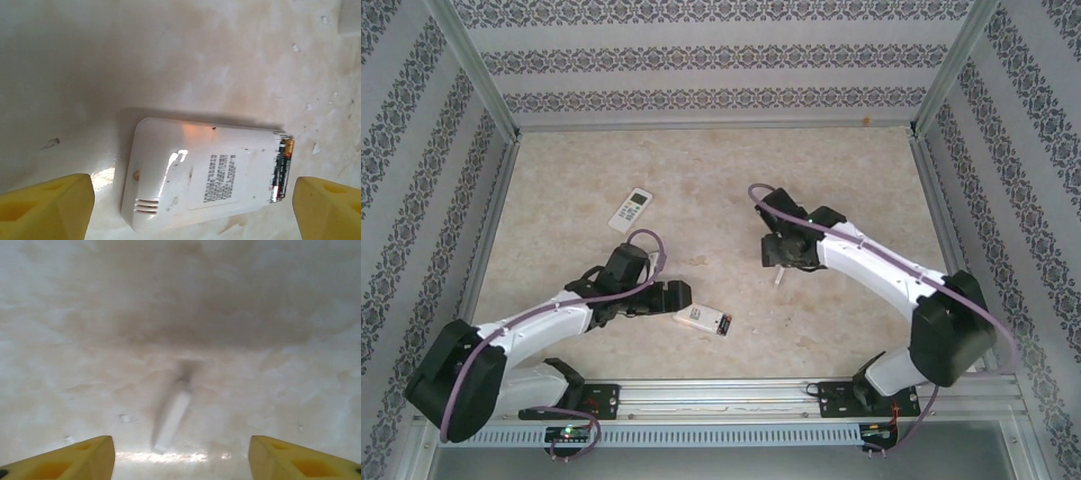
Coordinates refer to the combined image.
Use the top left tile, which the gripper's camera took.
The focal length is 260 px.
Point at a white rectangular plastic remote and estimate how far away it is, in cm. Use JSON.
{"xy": [202, 174], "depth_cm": 13.2}
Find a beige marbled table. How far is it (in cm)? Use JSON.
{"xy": [117, 33], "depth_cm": 11.9}
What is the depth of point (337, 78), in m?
0.248
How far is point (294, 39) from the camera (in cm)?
20.2
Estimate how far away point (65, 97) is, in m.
0.108
